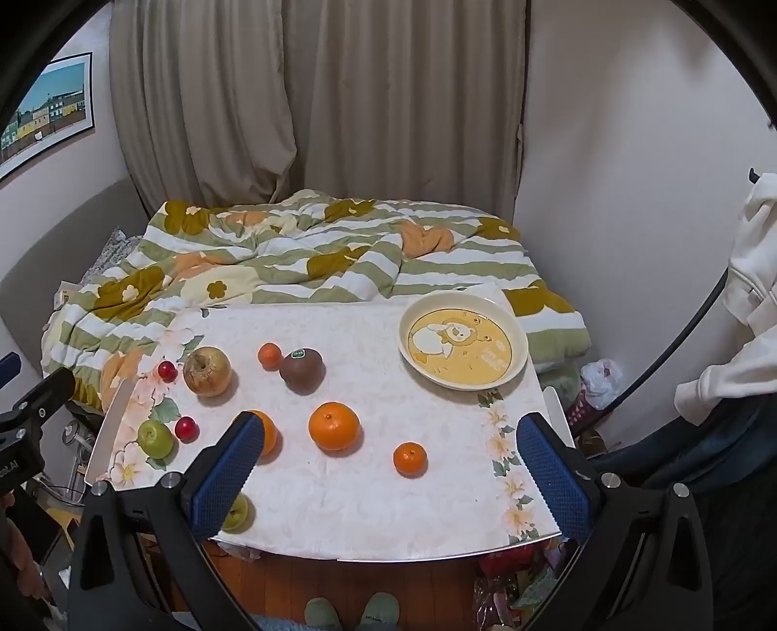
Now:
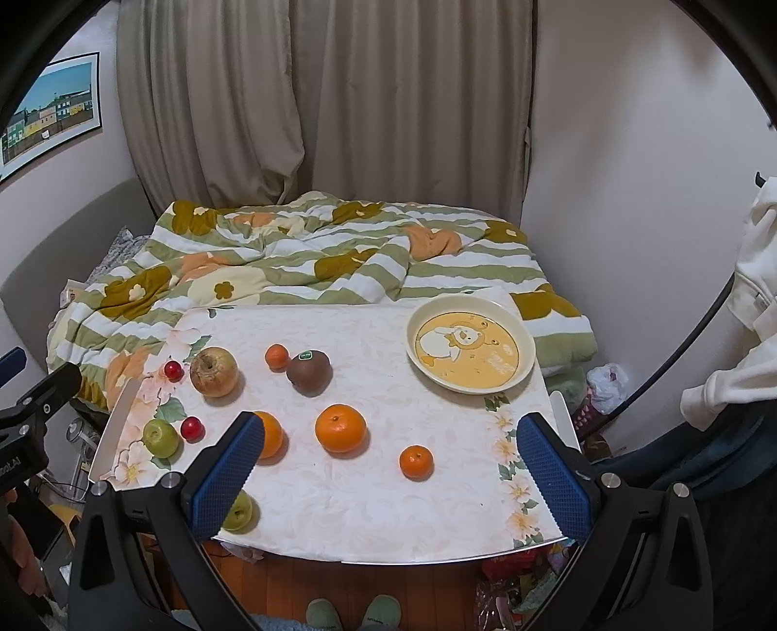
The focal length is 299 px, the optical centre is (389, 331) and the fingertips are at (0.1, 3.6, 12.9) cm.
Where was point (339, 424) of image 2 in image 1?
[333, 422]
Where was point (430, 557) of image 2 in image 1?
[427, 554]
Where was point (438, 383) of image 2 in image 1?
[431, 380]
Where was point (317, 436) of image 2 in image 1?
[311, 434]
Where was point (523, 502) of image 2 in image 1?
[517, 497]
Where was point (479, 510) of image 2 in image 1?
[474, 506]
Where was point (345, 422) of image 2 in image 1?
[338, 420]
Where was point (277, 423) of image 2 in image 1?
[270, 421]
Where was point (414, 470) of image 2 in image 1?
[409, 467]
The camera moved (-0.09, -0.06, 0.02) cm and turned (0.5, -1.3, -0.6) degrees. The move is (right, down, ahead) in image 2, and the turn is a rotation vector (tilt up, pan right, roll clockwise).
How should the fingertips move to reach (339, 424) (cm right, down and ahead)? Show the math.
In image 1: (333, 422)
Lens distortion: small
With the camera's turn undone = (333, 422) rotated by (-0.5, 1.3, 0.6) degrees = (339, 424)
Shift in x = 339 - 339 = 0 px, too small to triangulate
Estimated depth ≈ 31.4 cm
Right of the camera ≈ -5.5 cm
Down from the camera ≈ 10.2 cm
From the fingertips = (right, down, depth) - fingertips = (-5.5, 10.2, 31.4) - (0.1, 3.6, 12.9) = (-5.6, 6.6, 18.5) cm
Is that point where the fingertips would close? no
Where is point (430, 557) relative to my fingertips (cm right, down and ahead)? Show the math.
In image 1: (427, 554)
Lens distortion: too large to triangulate
Estimated depth ≈ 23.9 cm
Right of the camera ≈ 4.3 cm
Down from the camera ≈ 23.1 cm
From the fingertips = (right, down, depth) - fingertips = (4.3, 23.1, 23.9) - (0.1, 3.6, 12.9) = (4.2, 19.5, 11.0) cm
Is that point where the fingertips would close? no
